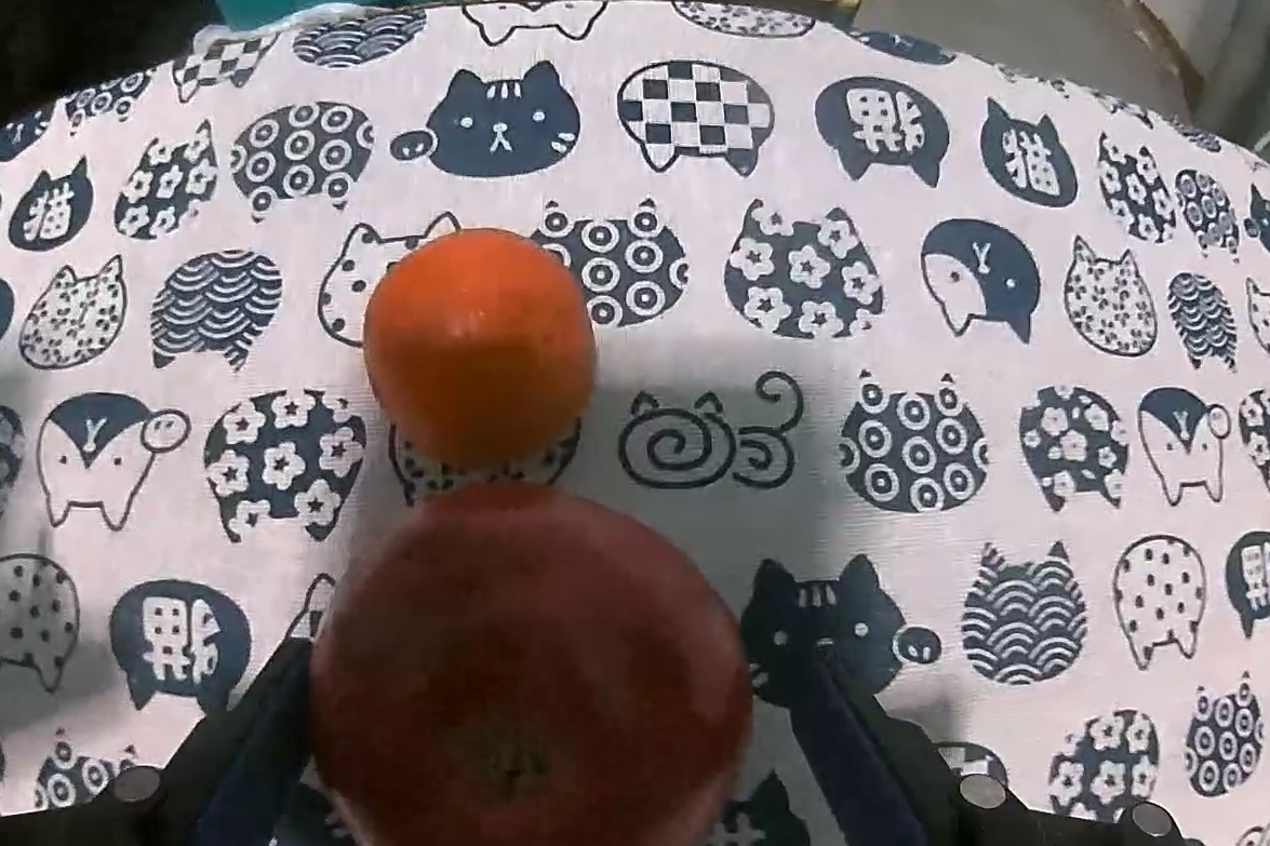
**Question:** Checking: how far is the red apple at (x=529, y=709) from my camera right now in cm? If it isn't there, say 'None'.
**Answer:** That's 7.6 centimetres.

**Question:** Is an orange in the frame? Write 1 for yes and 0 for no.
**Answer:** 1

